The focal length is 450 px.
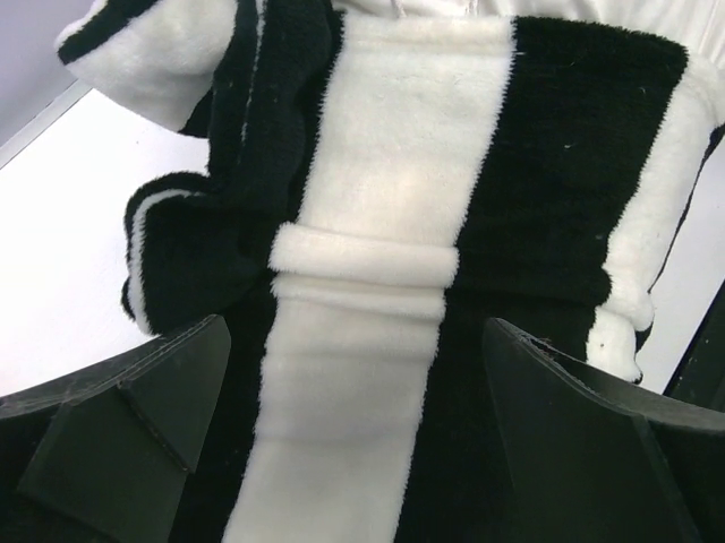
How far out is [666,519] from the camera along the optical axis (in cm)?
6.6

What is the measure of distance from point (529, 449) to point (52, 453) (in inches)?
4.01

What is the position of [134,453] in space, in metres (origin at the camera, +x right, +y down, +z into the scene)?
(-0.049, 0.038, 0.095)

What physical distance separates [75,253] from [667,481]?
0.50 metres

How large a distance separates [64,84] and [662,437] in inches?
23.13

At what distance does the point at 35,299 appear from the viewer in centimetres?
42.4

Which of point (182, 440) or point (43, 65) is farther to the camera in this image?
point (43, 65)

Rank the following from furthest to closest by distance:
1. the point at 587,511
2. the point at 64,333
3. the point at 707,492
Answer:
1. the point at 64,333
2. the point at 587,511
3. the point at 707,492

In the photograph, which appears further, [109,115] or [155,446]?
[109,115]

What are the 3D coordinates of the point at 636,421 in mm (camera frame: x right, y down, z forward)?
(43, 23, 70)

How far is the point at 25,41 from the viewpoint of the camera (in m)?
0.41

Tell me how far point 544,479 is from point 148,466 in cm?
9.2

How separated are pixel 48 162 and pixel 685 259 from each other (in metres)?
0.70

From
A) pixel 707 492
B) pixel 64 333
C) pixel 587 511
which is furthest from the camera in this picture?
pixel 64 333

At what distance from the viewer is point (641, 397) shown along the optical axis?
8.5 centimetres

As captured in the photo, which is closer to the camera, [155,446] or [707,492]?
[707,492]

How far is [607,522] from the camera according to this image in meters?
0.08

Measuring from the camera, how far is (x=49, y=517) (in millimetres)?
71

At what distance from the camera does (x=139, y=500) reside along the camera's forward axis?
0.10 metres

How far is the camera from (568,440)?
93 mm

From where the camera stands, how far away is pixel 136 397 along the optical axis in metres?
0.09

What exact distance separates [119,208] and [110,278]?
0.237 ft

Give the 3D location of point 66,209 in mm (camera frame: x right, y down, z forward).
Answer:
(-295, -66, 444)
